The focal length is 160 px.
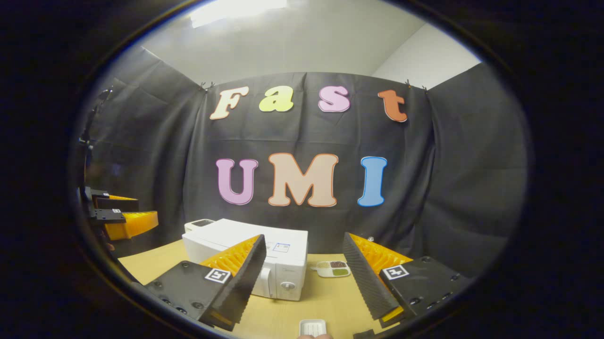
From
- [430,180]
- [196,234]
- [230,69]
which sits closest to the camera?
[196,234]

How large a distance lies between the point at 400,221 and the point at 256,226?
33.17 inches

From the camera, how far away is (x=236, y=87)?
3.024 ft

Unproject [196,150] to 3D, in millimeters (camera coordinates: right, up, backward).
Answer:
(-735, 171, -856)

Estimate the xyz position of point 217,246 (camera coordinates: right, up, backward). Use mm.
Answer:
(-270, -265, -374)

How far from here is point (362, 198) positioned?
2.609ft

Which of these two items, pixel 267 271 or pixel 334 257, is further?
pixel 334 257

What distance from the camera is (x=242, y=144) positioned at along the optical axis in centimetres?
85.9

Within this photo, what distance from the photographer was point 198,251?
1.171 feet

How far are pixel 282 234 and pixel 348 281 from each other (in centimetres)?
41.0

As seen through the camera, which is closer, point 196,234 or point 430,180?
point 196,234

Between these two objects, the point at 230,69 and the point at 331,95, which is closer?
the point at 331,95

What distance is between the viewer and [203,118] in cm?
87.9

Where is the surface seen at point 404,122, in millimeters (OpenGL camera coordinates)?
(653, 367, -764)

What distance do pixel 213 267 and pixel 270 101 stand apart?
3.314ft

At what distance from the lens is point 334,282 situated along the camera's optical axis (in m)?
0.507

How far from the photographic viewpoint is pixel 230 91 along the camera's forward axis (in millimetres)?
922

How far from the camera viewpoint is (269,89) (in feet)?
2.885

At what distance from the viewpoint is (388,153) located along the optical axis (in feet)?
2.564

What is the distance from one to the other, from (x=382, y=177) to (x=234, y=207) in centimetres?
90.3

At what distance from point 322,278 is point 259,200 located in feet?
1.919

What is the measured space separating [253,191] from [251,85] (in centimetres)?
85.8

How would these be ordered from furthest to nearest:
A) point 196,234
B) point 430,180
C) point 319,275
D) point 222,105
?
point 222,105
point 430,180
point 319,275
point 196,234
